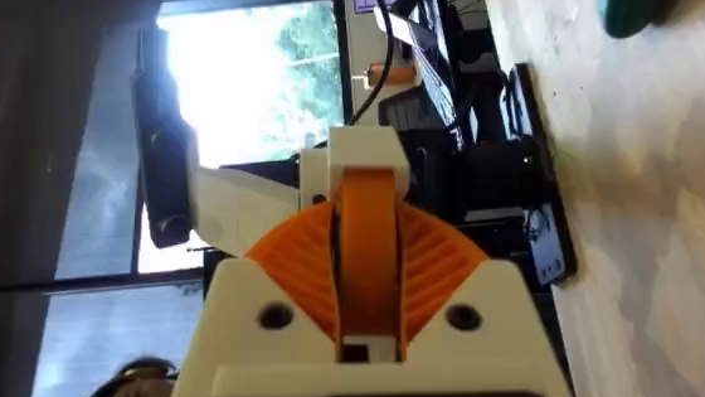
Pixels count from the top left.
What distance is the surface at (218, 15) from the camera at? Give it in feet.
7.4 feet

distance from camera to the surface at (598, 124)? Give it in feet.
1.0 feet

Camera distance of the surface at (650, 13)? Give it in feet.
0.7 feet

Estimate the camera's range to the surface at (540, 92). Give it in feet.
1.3 feet

